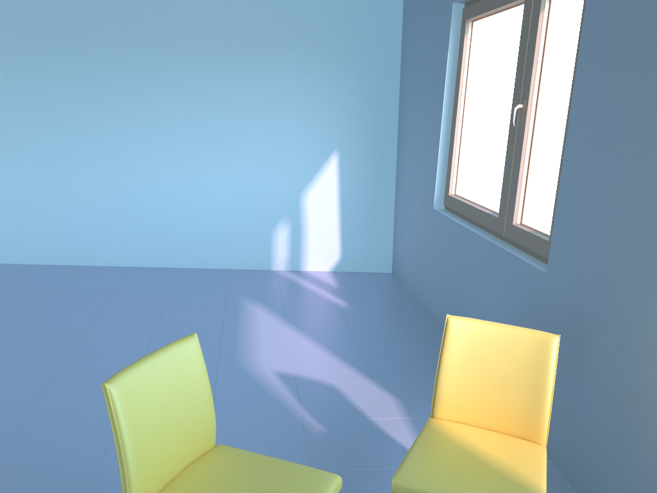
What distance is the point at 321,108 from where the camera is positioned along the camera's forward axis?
4555 mm

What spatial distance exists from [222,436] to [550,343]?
4.44ft

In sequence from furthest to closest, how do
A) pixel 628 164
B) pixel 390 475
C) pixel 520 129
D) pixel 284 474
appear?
pixel 520 129 > pixel 390 475 > pixel 628 164 > pixel 284 474

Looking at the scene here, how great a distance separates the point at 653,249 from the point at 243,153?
333cm

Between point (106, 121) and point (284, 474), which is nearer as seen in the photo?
point (284, 474)

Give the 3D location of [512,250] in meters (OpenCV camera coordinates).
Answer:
(0.88, 0.02, 2.70)

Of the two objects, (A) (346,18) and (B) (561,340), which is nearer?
(B) (561,340)

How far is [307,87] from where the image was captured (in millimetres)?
4523

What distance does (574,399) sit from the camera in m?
2.12

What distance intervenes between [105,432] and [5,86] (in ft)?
10.1

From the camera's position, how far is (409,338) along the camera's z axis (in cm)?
343

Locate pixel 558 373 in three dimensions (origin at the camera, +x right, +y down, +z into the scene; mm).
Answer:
(900, 496, 2227)

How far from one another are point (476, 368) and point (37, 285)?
3.38 meters

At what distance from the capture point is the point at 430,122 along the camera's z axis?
3.84 metres

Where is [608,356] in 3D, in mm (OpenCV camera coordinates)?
(947, 372, 1924)

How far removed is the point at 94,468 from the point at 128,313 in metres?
1.61

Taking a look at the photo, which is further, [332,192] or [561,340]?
[332,192]

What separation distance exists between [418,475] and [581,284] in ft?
3.29

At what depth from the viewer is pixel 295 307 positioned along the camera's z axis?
3863 mm

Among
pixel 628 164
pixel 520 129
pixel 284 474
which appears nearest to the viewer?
pixel 284 474

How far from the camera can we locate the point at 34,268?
442 centimetres

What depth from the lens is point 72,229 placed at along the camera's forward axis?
4.49 meters

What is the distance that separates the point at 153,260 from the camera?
4597mm
